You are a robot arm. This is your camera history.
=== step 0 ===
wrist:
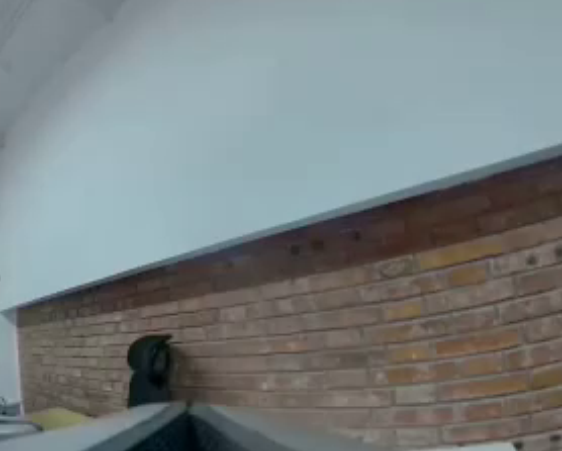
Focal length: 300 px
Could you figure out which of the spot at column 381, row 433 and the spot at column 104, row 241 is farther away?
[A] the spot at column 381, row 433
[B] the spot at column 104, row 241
B
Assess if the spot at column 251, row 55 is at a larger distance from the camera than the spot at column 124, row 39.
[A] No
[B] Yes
A
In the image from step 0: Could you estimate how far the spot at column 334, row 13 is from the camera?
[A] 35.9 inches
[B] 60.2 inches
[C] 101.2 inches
A
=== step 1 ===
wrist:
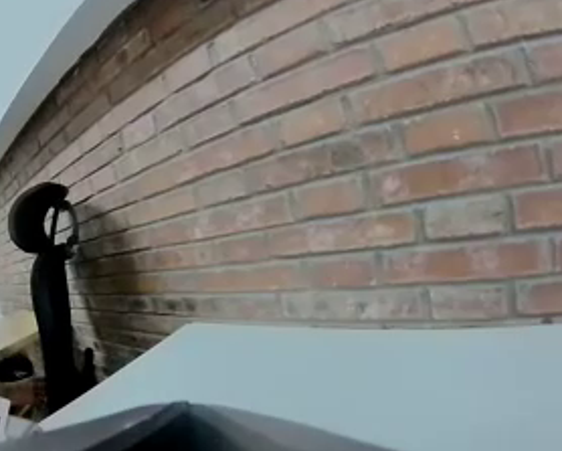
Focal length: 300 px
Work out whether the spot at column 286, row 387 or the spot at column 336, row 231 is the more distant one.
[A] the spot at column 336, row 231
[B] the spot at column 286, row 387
A
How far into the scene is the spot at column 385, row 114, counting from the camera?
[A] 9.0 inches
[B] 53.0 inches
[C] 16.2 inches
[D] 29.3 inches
C
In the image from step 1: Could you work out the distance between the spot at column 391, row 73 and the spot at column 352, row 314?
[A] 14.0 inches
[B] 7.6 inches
A
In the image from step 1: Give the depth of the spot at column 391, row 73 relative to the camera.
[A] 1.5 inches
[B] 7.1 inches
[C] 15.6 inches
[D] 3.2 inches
C
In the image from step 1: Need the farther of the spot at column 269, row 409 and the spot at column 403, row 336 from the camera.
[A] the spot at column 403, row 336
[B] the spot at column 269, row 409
A
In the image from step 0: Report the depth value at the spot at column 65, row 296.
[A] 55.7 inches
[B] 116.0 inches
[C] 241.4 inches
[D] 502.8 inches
A
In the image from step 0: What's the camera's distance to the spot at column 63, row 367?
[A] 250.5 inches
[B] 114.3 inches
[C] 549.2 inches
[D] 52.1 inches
D
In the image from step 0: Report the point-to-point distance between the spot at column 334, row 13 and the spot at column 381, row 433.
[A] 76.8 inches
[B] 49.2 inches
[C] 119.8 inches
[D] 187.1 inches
B
